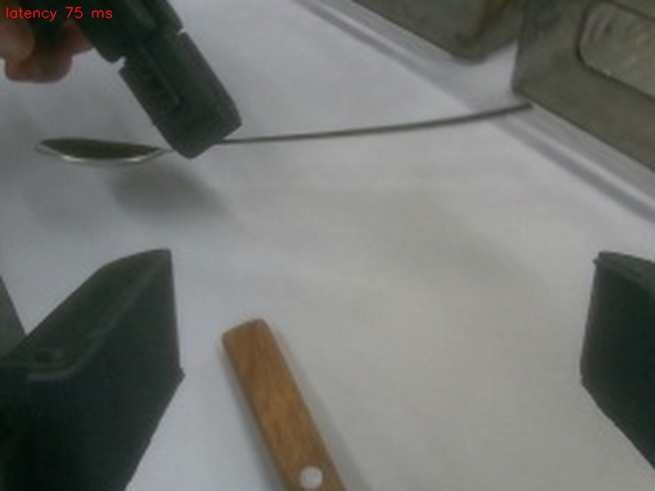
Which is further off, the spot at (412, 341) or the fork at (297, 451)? The spot at (412, 341) is the more distant one.
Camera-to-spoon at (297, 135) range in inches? Depth: 10.9 in.
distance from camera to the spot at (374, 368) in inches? Somewhere near 7.5 in.
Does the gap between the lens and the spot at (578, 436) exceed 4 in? yep
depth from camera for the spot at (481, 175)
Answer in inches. The spot at (481, 175) sits about 9.9 in away.
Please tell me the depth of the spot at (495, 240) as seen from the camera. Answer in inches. Its depth is about 9.0 in.
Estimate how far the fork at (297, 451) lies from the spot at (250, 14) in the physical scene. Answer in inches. It comes to 11.1 in.
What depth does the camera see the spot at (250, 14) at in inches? About 14.1 in.
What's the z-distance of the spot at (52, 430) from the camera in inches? That's 2.5 in.
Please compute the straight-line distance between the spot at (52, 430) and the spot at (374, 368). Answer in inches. Around 5.5 in.
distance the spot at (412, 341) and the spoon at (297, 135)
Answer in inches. Looks like 4.9 in.
